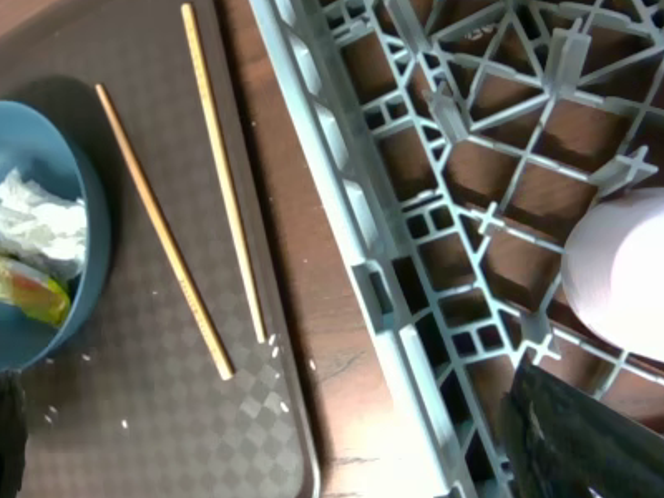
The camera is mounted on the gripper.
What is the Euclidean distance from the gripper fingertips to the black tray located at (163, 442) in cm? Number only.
30.9

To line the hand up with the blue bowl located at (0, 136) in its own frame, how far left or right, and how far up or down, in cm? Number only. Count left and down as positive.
[20.3, 4.6]

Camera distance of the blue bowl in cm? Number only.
42.2

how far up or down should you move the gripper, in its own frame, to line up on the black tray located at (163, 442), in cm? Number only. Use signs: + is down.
22.4

